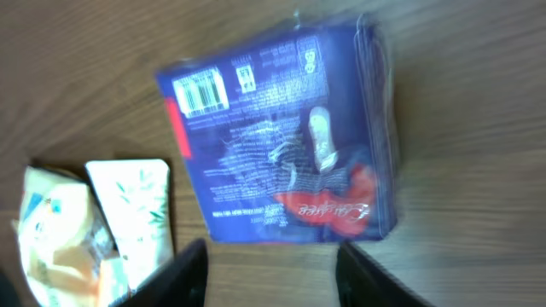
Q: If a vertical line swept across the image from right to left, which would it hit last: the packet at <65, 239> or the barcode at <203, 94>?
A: The packet.
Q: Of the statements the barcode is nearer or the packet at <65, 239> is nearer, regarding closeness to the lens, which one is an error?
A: The packet is nearer.
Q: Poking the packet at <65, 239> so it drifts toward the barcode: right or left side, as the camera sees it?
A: Left.
